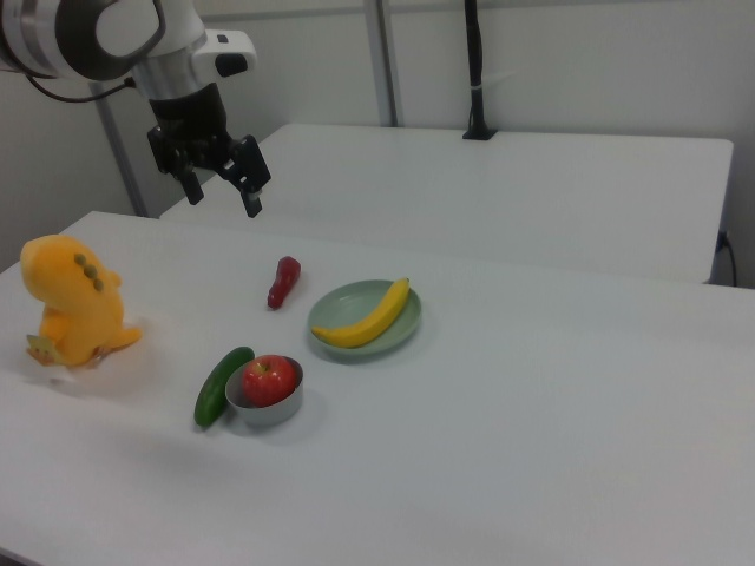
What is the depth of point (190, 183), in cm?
89.0
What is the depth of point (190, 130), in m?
0.78
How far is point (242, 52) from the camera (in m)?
0.75
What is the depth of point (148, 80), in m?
0.73
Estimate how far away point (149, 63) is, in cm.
71.9
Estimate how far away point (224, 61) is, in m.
0.75
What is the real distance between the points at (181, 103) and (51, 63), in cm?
15.0
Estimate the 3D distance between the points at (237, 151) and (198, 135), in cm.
4.5
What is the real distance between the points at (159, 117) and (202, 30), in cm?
10.4
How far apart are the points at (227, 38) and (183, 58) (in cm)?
6.6
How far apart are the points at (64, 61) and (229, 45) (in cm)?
18.0
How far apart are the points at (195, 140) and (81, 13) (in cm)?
19.8
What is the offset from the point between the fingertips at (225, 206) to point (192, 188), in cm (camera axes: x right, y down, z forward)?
-4.2, -2.4, 0.4
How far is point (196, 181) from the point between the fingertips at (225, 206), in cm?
5.1
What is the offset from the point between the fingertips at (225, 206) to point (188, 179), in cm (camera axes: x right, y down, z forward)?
-4.5, -3.3, -0.6
